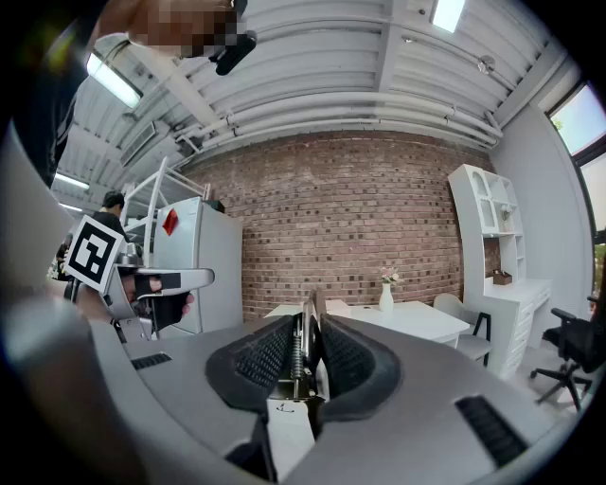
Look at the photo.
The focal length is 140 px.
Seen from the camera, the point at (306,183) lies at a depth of 1.37 metres.
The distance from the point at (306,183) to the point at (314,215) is 0.36 metres.
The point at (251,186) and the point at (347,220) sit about 1.08 metres from each other.
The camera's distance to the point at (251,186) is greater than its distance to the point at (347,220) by 0.20 metres.
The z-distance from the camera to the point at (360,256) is 1.21 metres.
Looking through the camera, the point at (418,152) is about 1.23 metres away.
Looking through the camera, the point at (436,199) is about 1.15 metres away.
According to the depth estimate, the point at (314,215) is 1.31 metres from the camera.
